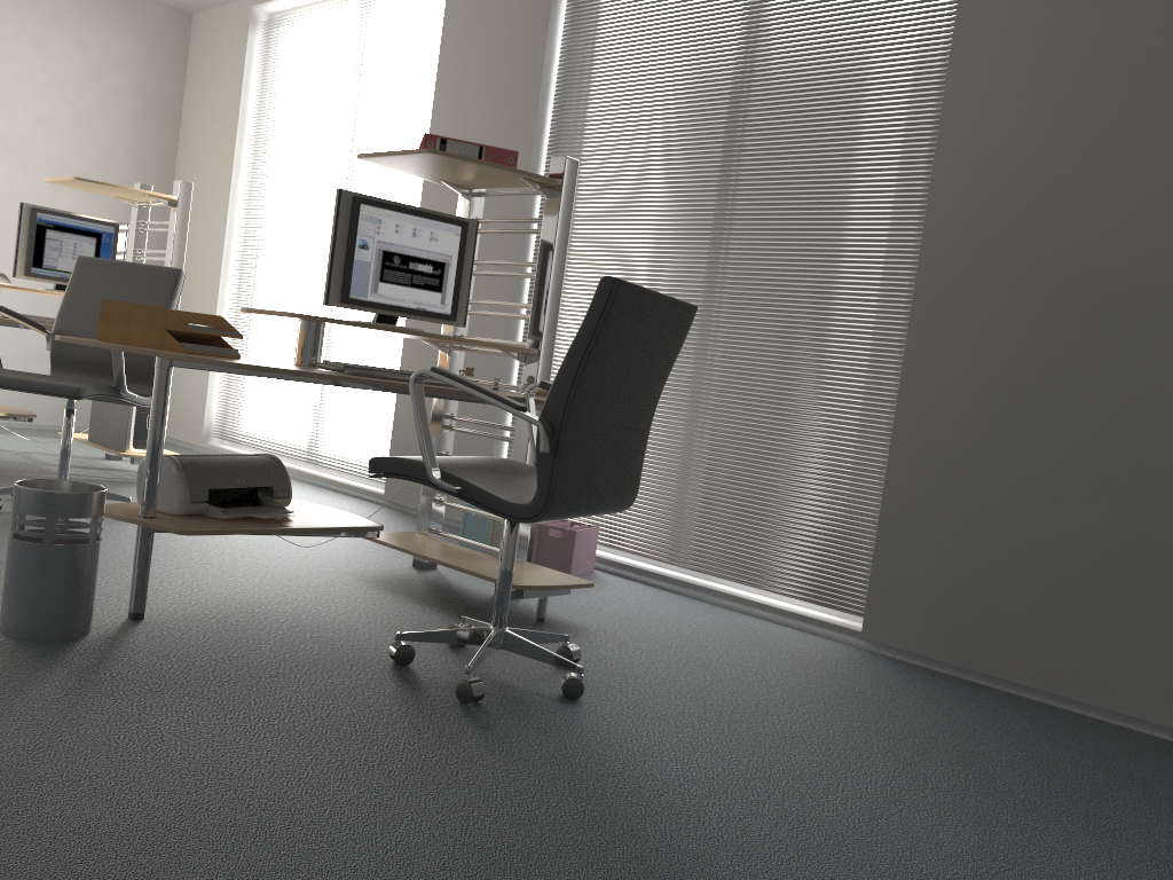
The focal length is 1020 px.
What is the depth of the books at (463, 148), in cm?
353.4
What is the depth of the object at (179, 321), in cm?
287.6
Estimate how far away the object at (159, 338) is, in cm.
287.9
